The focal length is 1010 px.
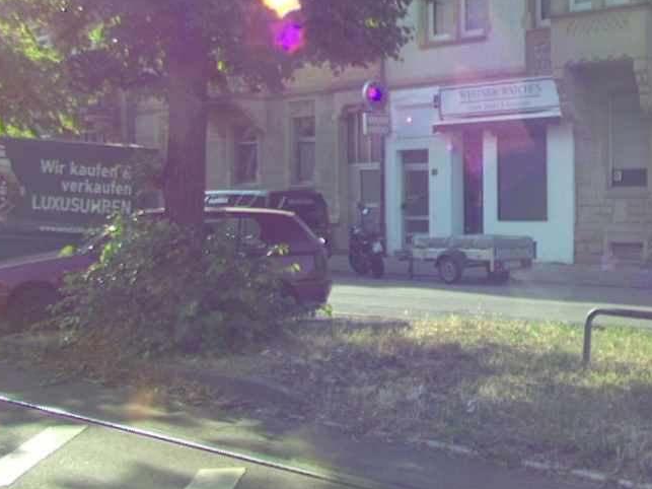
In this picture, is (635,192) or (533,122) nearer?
(635,192)

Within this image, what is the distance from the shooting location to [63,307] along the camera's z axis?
39.2ft

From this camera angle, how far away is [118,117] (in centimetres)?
3494

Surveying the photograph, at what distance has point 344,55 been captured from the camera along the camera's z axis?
9.98m

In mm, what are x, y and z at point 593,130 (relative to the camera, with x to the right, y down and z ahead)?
(5652, -2333, 20780)

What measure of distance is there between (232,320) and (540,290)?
937cm

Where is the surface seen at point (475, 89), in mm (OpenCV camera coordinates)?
(3466, -3494, 23215)

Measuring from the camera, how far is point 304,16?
970 centimetres

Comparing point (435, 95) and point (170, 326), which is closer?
point (170, 326)

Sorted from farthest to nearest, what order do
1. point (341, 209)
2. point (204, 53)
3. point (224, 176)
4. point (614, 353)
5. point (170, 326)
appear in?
point (224, 176), point (341, 209), point (204, 53), point (170, 326), point (614, 353)

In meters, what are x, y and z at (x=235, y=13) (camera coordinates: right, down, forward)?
(-0.75, -1.94, 8.99)

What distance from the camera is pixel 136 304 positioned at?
375 inches

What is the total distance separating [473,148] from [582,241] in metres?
4.43

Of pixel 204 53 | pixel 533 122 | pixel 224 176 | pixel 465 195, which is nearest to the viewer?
pixel 204 53

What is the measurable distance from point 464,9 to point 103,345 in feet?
54.7

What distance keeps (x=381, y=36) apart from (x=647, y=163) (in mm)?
11614

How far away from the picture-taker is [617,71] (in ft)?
66.5

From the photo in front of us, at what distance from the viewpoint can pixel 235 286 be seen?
9.39 meters

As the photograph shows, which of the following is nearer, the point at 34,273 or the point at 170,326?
the point at 170,326

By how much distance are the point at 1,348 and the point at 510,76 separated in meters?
14.5

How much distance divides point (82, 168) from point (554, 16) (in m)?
10.3

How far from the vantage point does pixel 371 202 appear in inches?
1077

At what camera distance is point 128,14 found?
10087 millimetres
